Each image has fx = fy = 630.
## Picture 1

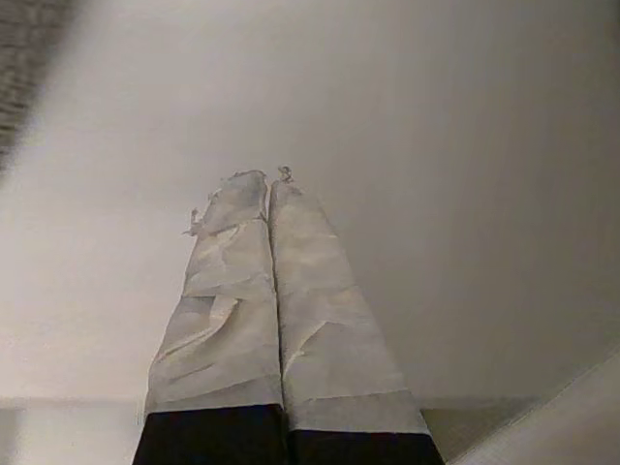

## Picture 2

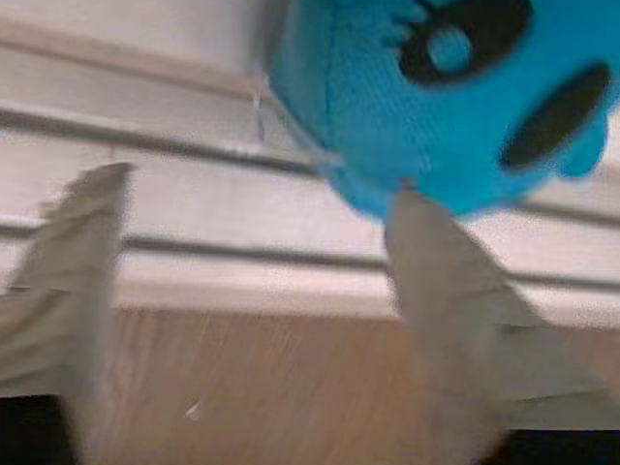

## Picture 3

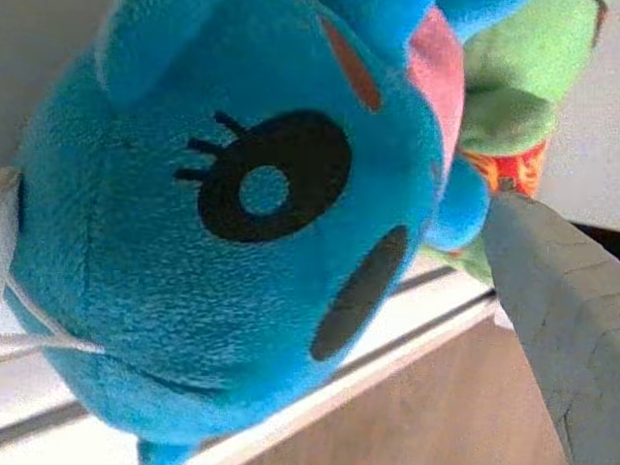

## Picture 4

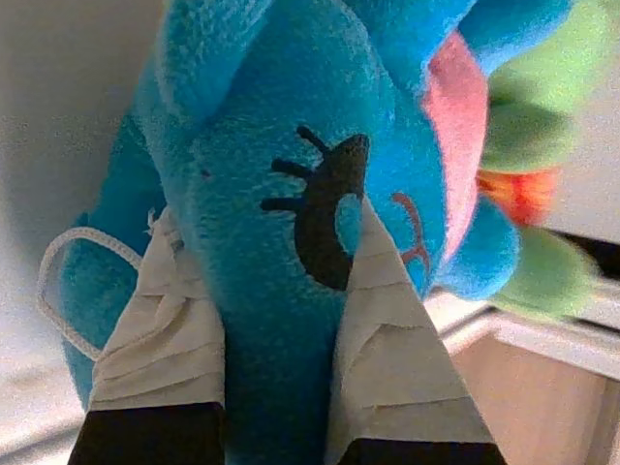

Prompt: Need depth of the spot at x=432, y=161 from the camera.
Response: Approximately 15.8 cm

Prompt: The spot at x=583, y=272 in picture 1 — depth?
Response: Approximately 43.9 cm

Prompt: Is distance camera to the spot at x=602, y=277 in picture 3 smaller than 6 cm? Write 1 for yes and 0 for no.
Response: 0

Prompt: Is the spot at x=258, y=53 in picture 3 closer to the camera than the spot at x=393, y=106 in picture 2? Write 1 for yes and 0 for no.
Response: 1

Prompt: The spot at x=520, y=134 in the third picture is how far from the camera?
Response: Approximately 24.3 cm

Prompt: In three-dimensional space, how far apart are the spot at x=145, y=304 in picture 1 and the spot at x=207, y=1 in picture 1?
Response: Approximately 28.5 cm

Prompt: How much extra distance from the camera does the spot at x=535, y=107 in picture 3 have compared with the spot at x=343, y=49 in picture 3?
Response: Approximately 11.4 cm

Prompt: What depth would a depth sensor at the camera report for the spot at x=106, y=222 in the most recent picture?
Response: Approximately 15.2 cm

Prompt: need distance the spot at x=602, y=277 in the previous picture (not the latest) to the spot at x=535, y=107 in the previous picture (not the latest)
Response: Approximately 15.1 cm

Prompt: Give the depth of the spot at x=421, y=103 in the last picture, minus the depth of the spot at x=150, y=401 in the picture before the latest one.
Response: 2.4 cm

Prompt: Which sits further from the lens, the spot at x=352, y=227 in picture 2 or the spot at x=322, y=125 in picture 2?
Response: The spot at x=352, y=227 in picture 2

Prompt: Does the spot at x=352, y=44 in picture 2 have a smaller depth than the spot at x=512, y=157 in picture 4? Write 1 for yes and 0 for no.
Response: 1

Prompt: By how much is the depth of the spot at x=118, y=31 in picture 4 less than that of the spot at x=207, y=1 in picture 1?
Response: 36.3 cm

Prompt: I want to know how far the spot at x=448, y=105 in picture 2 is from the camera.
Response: Approximately 17.7 cm

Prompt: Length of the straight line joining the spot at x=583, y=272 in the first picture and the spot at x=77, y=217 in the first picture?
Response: Approximately 33.3 cm

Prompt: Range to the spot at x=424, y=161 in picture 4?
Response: Approximately 15.7 cm

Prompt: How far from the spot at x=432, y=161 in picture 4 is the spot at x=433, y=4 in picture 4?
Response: Approximately 3.7 cm

